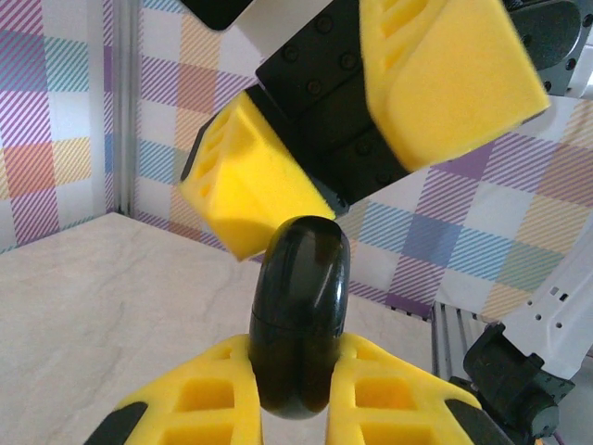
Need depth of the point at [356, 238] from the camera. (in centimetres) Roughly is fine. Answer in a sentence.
Its depth is about 73 centimeters.
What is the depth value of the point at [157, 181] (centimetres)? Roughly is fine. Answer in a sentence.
That's 85 centimeters.
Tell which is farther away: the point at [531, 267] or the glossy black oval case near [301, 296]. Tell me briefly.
The point at [531, 267], I'd say.
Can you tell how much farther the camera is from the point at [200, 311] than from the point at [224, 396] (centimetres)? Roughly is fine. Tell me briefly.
49 centimeters more distance.
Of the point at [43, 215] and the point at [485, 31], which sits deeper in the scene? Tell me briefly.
The point at [43, 215].
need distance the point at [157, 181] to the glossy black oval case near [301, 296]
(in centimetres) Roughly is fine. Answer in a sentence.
That's roughly 85 centimeters.
